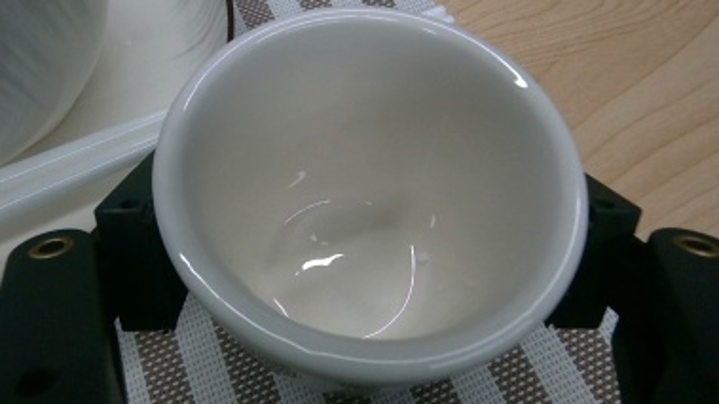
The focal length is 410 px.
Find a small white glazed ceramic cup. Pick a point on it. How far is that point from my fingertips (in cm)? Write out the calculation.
Where the fingertips would meet: at (339, 158), depth ≈ 10.8 cm
Small white glazed ceramic cup: at (368, 183), depth ≈ 12.4 cm
Forward = object depth − fingertip depth = 12.4 − 10.8 = 1.6 cm
Right of the fingertips ≈ 1.0 cm
Down from the fingertips ≈ 0.7 cm
Total distance = √(forward² + right² + down²) = √(1.6² + 1.0² + 0.7²) = 2.0 cm
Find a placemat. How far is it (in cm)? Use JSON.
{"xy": [188, 365], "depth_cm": 11.8}
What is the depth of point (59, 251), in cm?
7.0
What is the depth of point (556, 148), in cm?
8.0
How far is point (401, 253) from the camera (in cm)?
12.1
